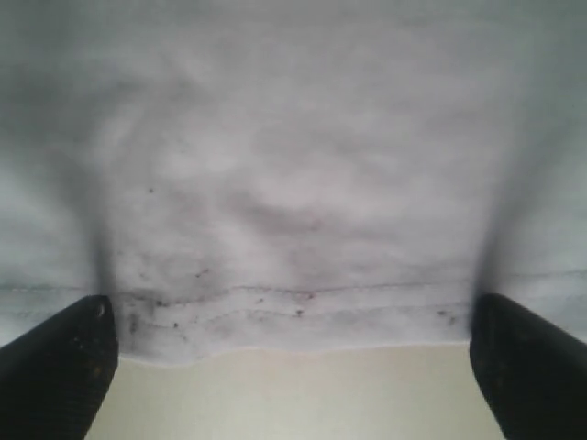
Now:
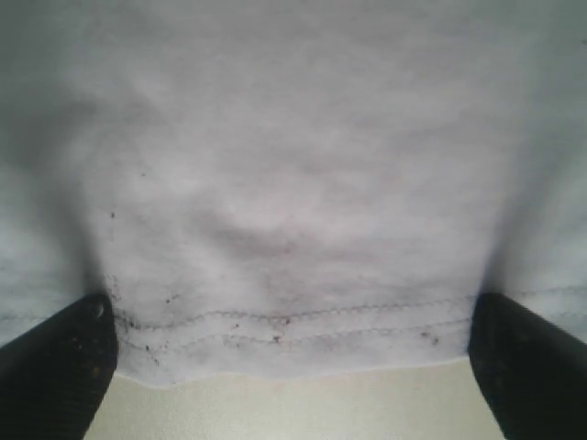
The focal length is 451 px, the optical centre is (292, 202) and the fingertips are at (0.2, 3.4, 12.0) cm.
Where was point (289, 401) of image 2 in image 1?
[307, 374]
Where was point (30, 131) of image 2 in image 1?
[76, 107]
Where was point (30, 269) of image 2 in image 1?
[64, 243]
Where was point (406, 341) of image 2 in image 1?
[425, 319]
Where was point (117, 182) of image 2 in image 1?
[157, 159]
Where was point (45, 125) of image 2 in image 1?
[90, 101]
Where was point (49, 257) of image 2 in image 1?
[83, 233]
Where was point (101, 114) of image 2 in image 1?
[145, 92]
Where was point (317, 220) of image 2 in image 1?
[342, 200]
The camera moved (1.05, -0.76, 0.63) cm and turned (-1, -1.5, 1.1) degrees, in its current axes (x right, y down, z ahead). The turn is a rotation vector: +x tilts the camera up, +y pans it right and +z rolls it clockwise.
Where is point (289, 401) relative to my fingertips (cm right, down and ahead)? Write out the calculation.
Match in image 1: (307, 374)
Lens distortion: small
With the camera's turn undone = (307, 374) rotated by (1, 1.5, -1.1) degrees = (322, 365)
Shift in y = 365 - 401 = -36 px
Pixels from centre = 365 - 202 = 163 px
Depth = (focal length * move down - pixels from centre * move ahead) / shift = (451 * (-0.76) - 163 * 0.63) / (-36) = (-342.76 - 102.69) / (-36) = -445.45 / (-36) = 12.4 cm
Right of the camera = (x - centre x) * depth / focal length = (289 - 292) * 12.4 / 451 = -0.1 cm
Down from the camera = (y - centre y) * depth / focal length = (401 - 202) * 12.4 / 451 = 5.5 cm
Offset = (right, down, depth) - fingertips = (-0.1, 5.5, 12.4) - (0.2, 3.4, 12.0) = (-0.3, 2.1, 0.4) cm
Would closing now pinch that exact spot? no
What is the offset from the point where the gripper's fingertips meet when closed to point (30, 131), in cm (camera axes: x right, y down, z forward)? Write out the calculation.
Match in image 1: (76, 107)
Lens distortion: small
With the camera's turn undone = (76, 107) rotated by (1, 1.5, -1.1) degrees = (88, 104)
Shift in x = 88 - 30 = 58 px
Pixels from centre = 88 - 292 = -204 px
Depth = (focal length * move right - pixels from centre * move ahead) / shift = (451 * 1.05 - (-204) * 0.63) / 58 = (473.55 - (-128.52)) / 58 = 602.07 / 58 = 10.4 cm
Right of the camera = (x - centre x) * depth / focal length = (30 - 292) * 10.4 / 451 = -6.0 cm
Down from the camera = (y - centre y) * depth / focal length = (131 - 202) * 10.4 / 451 = -1.6 cm
Offset = (right, down, depth) - fingertips = (-6.0, -1.6, 10.4) - (0.2, 3.4, 12.0) = (-6.2, -5.0, -1.6) cm
Would closing now pinch that exact spot? no
